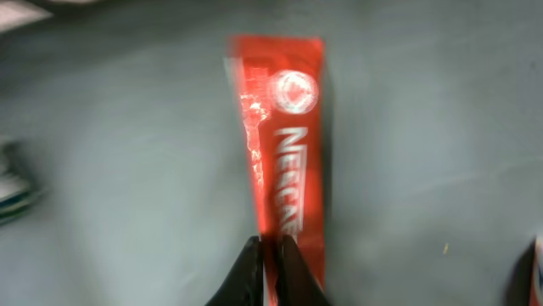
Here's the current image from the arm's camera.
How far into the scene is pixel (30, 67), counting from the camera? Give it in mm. 112
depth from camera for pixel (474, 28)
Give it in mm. 100
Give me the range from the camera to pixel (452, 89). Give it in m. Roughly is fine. 0.10
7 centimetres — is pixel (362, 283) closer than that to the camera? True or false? False
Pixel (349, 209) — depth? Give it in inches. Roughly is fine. 5
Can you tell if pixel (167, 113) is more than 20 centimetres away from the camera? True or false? False
